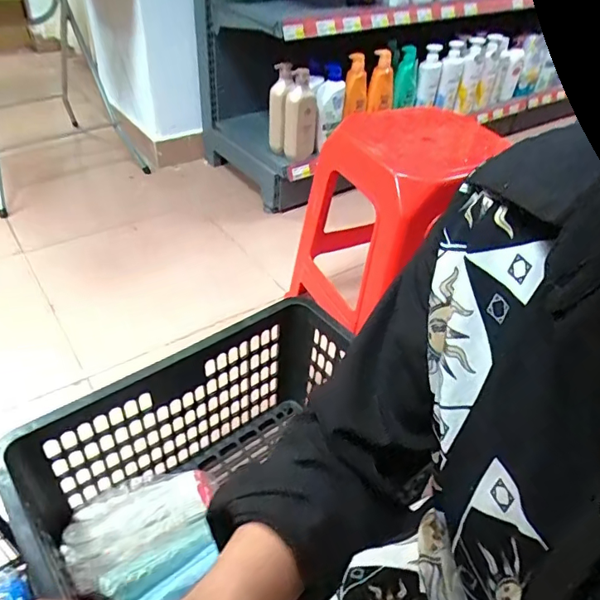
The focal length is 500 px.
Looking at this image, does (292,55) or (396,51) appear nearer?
(292,55)

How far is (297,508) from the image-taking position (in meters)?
0.30

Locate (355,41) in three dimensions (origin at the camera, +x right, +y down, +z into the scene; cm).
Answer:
(14.2, -66.4, 128.6)

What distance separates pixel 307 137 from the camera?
1.33 m

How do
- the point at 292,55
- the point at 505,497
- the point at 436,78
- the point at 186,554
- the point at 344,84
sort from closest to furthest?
the point at 505,497
the point at 186,554
the point at 292,55
the point at 344,84
the point at 436,78

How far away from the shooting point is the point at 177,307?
5.673ft

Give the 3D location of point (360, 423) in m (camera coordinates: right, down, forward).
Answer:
(0.040, 0.082, 0.330)

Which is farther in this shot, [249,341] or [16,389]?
[16,389]

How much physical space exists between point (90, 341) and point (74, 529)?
3.317ft

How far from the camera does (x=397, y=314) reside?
34.0cm

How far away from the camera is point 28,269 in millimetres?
1331

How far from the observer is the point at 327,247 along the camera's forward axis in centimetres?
119.0

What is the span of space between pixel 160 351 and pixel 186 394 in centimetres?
36.7

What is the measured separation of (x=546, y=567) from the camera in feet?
0.76

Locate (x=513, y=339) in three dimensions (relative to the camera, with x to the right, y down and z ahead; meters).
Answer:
(0.111, 0.020, 0.260)

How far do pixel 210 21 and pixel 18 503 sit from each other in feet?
4.04

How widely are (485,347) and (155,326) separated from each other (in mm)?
1577

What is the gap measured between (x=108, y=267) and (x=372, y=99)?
90.6cm

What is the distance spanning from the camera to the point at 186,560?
665 mm

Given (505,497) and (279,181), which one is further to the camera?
(279,181)

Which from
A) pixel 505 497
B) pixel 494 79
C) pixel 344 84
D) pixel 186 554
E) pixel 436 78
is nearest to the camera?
pixel 505 497

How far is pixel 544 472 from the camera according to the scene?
0.23 meters

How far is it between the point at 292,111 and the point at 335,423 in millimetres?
1096
